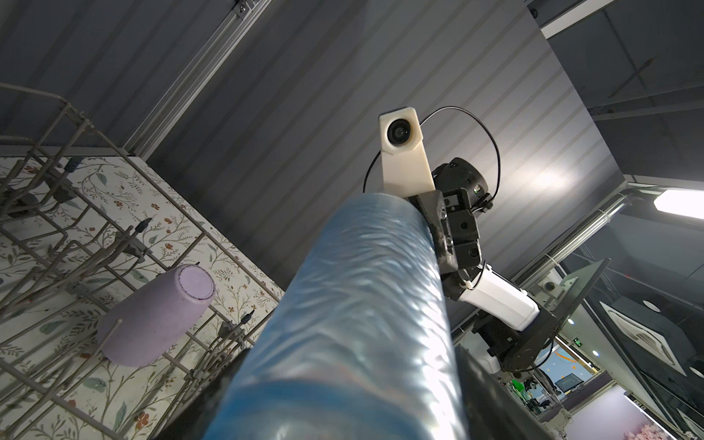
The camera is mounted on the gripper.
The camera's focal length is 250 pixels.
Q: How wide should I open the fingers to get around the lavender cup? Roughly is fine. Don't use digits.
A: Seven centimetres
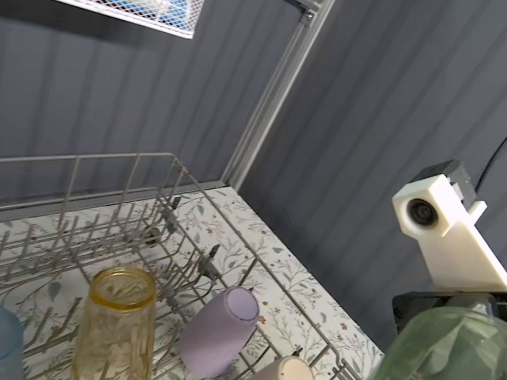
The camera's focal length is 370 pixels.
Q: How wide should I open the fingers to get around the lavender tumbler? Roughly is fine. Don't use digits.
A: Seven centimetres
